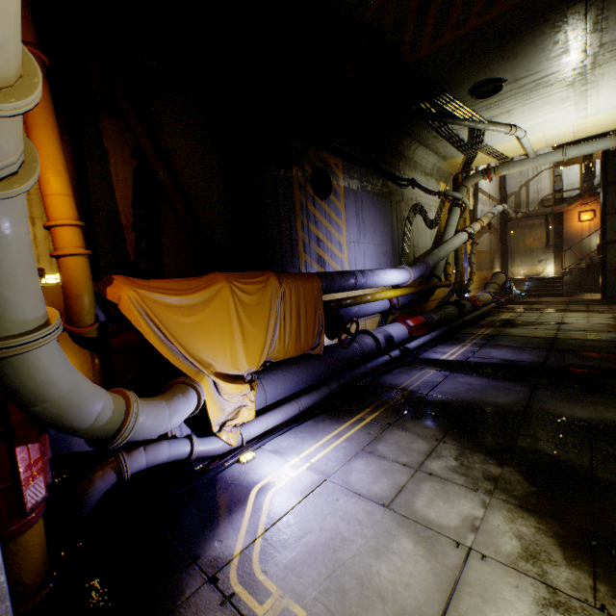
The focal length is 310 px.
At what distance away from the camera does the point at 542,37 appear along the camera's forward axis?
6727 mm

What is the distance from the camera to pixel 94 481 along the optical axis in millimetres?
2980

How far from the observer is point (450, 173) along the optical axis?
1548 centimetres

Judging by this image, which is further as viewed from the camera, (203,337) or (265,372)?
(265,372)

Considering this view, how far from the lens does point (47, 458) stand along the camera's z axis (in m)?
2.63

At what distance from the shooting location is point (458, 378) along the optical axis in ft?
21.1

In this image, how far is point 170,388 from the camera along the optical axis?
345 centimetres

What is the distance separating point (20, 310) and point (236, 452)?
3.16 m

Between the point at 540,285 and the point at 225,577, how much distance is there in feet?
82.7

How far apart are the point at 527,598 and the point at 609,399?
4.41 m

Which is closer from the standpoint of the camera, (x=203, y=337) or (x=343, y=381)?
(x=203, y=337)

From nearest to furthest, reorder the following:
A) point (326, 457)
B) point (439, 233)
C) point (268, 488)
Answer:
point (268, 488), point (326, 457), point (439, 233)

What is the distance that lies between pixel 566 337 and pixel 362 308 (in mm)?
6335

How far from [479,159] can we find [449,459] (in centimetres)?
1484

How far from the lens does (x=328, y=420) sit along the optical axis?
5.00 meters

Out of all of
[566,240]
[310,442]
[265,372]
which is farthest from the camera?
[566,240]

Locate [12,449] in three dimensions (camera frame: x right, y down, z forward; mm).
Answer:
(-2127, 1024, 2221)

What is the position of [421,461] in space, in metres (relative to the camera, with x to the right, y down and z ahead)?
(1.37, 1.86, 3.73)

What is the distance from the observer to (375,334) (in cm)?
782

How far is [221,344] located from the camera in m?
4.38

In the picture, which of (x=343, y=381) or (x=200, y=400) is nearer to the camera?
(x=200, y=400)

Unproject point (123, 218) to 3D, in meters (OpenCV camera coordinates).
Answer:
(-2.79, -1.35, 4.66)

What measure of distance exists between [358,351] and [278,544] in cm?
480
